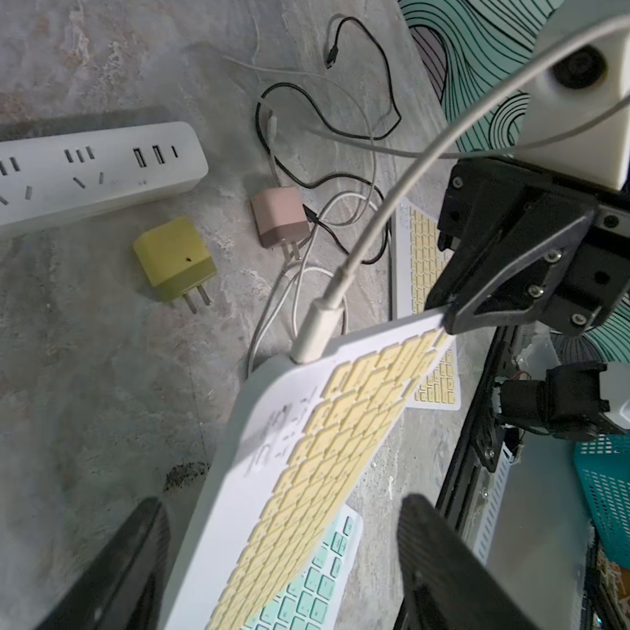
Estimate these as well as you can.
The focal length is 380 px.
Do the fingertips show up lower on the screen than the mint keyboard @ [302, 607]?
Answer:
No.
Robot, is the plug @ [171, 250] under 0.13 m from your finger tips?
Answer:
No.
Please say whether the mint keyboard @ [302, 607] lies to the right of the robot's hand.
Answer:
Yes.
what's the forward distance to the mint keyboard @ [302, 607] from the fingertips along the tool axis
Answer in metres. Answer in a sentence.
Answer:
The remaining forward travel before the fingers are even with the mint keyboard @ [302, 607] is 0.108 m.
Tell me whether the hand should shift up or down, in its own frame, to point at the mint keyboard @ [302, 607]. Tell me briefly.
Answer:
Move the gripper down.
